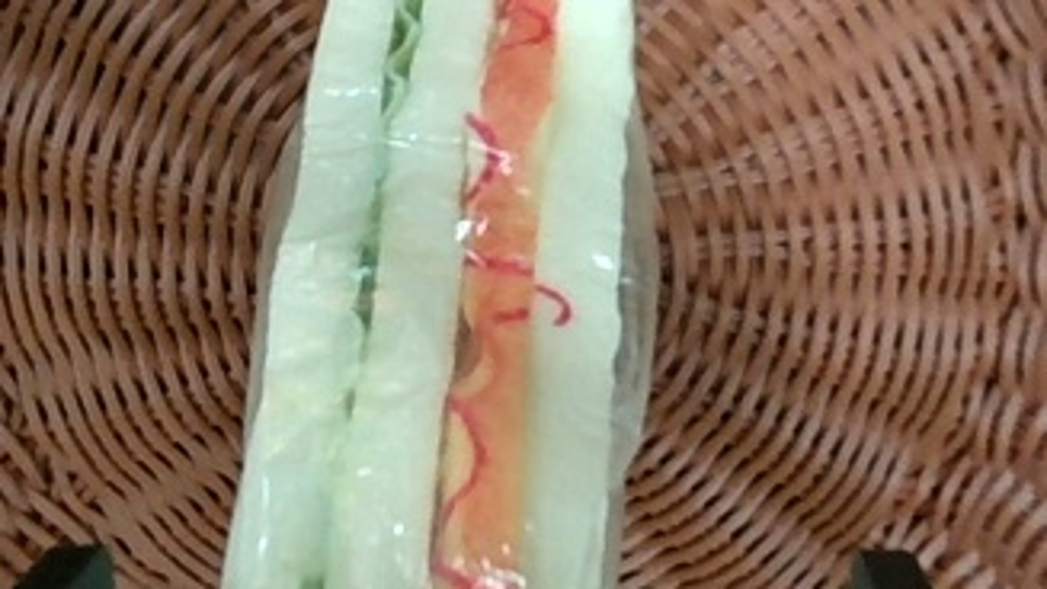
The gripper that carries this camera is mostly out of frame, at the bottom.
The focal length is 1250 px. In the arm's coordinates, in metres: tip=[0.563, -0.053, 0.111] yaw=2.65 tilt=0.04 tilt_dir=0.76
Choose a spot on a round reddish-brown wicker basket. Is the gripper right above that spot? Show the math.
Round reddish-brown wicker basket: at (997, 123)
Spot straight below the gripper: (492, 567)
Gap right in the image ≈ 0.096 m
Gap up in the image ≈ 0.043 m
Image right, in the arm's axes = (cos(yaw), sin(yaw)) = (cos(2.65), sin(2.65)) = (-0.882, 0.472)
Image up, in the arm's axes = (-sin(yaw), cos(yaw)) = (-0.472, -0.882)
Move = gap right × image right + gap up × image up = 0.096 × (-0.882, 0.472) + 0.043 × (-0.472, -0.882) = (-0.105, 0.007) m
Target = tip + move = (0.563, -0.053) + (-0.105, 0.007) = (0.458, -0.046) m
Distance to move = √((-0.105)² + 0.007²) = 0.105 m
Lined up (within 0.02 m)? 0.105 ≥ 0.02, so no
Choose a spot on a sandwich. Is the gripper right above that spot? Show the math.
Sandwich: at (440, 344)
Spot straight below the gripper: (492, 567)
Gap right in the image ≈ -0.007 m
Gap up in the image ≈ 0.028 m
Image right, in the arm's axes = (cos(yaw), sin(yaw)) = (cos(2.65), sin(2.65)) = (-0.882, 0.472)
Image up, in the arm's axes = (-sin(yaw), cos(yaw)) = (-0.472, -0.882)
Move = gap right × image right + gap up × image up = -0.007 × (-0.882, 0.472) + 0.028 × (-0.472, -0.882) = (-0.007, -0.028) m
Target = tip + move = (0.563, -0.053) + (-0.007, -0.028) = (0.556, -0.081) m
Distance to move = √((-0.007)² + (-0.028)²) = 0.029 m
Lined up (within 0.02 m)? 0.029 ≥ 0.02, so no
